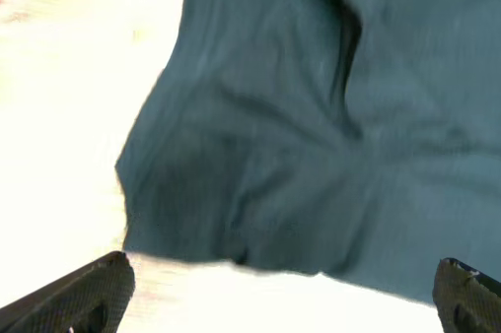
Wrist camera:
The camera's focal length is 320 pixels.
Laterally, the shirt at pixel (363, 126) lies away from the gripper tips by 2.2 in right.
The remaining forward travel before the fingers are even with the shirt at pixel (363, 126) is 5.6 in.
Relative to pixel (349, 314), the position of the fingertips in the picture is higher.
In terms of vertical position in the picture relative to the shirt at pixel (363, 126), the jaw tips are further down.
